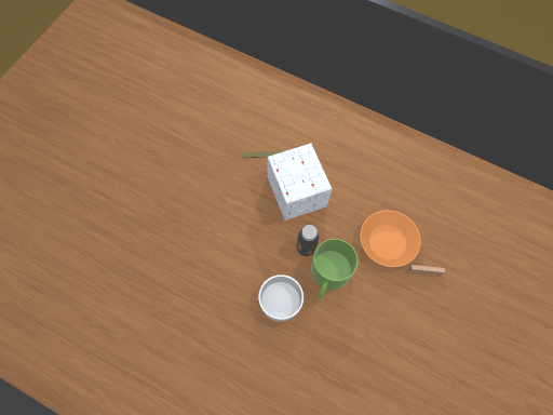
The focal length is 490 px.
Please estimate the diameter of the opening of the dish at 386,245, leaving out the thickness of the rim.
124 millimetres
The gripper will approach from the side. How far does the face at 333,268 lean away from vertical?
90 deg
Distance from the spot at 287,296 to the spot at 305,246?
110 millimetres
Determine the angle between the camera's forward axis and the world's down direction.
24 deg
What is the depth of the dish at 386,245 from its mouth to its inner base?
25 millimetres
